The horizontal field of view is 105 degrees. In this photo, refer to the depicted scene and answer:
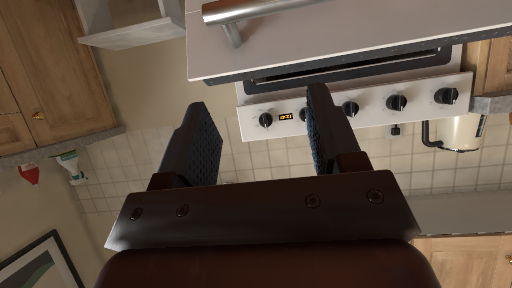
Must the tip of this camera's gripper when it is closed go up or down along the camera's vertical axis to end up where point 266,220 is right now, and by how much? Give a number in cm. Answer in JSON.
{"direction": "down", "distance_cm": 4.1}

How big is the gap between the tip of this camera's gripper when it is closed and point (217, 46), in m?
0.182

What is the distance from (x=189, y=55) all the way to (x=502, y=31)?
377 mm

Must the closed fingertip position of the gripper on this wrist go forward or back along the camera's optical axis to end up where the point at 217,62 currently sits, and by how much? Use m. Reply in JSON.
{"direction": "forward", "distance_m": 0.130}

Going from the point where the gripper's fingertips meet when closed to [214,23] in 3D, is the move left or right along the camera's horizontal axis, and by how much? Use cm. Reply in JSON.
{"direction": "left", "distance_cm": 4.6}

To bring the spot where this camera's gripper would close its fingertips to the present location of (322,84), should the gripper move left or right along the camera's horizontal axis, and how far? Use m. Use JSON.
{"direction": "right", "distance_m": 0.034}

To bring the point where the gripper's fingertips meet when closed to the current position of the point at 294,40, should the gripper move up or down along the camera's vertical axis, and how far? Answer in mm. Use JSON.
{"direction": "up", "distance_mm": 110}

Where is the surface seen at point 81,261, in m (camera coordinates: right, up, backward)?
(-1.277, -0.860, -1.459)

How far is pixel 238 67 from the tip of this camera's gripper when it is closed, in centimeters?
14.9

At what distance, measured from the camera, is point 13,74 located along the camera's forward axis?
76.1 centimetres

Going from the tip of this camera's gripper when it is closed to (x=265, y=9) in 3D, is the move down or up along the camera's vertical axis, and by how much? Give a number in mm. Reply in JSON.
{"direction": "up", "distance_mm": 117}

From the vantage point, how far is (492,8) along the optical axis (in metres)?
0.213

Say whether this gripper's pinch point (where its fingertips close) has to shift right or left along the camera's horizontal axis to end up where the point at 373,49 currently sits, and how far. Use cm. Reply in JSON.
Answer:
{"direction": "right", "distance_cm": 13.6}

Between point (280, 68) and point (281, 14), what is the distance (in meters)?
0.065

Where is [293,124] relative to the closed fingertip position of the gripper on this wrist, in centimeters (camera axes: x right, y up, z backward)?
(9.7, 3.3, -39.4)

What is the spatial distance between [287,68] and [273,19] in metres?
0.063

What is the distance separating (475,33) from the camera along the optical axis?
230mm

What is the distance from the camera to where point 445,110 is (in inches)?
18.59

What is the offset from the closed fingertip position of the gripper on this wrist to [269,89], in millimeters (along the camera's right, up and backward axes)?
(35, 130, -412)

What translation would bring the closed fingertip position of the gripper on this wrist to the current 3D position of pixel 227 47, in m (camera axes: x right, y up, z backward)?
(-0.039, 0.108, -0.131)
